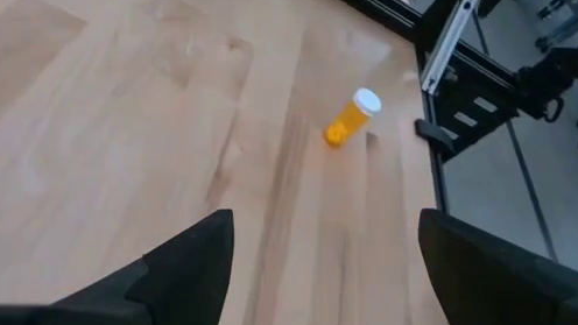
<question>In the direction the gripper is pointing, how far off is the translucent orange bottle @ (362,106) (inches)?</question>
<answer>It's 9.1 inches.</answer>
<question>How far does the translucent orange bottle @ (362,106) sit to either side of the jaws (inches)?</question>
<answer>For the translucent orange bottle @ (362,106): 1.9 inches to the right.</answer>
